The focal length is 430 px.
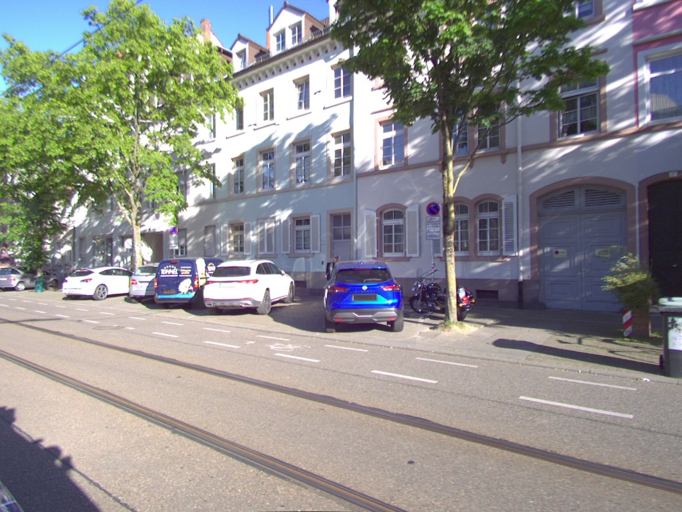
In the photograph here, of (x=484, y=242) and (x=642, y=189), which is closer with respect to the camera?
(x=642, y=189)

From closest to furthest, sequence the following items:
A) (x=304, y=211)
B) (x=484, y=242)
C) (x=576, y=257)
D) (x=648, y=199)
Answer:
(x=648, y=199) < (x=576, y=257) < (x=484, y=242) < (x=304, y=211)

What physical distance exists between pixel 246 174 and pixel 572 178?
14.0 metres

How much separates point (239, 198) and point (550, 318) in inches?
595

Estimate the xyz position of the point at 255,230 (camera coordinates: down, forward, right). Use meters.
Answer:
(-1.20, 20.33, -4.13)

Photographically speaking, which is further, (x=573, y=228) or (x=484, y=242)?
(x=484, y=242)

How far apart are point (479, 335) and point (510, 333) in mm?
772

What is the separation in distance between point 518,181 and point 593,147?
6.86 feet

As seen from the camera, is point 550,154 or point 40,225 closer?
point 550,154

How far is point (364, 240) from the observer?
16.7 m

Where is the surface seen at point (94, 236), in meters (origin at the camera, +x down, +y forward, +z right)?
(-1.43, 30.61, -18.51)

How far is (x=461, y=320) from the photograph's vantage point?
10.3 m

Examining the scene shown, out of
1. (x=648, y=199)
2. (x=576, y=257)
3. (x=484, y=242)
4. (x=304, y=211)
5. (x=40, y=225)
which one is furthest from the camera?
(x=40, y=225)

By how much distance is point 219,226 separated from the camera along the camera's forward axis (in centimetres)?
2195

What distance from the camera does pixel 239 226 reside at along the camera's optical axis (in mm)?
21068

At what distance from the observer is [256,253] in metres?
20.3

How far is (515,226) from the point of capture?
13.5 meters

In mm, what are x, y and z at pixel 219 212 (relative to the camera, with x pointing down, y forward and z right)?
(-2223, 21934, -6386)

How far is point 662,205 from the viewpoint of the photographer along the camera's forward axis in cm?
1172

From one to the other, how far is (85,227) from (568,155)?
3226 cm

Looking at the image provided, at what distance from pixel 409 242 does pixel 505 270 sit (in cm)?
338

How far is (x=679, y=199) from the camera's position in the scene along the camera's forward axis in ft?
37.9

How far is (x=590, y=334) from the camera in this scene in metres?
9.63
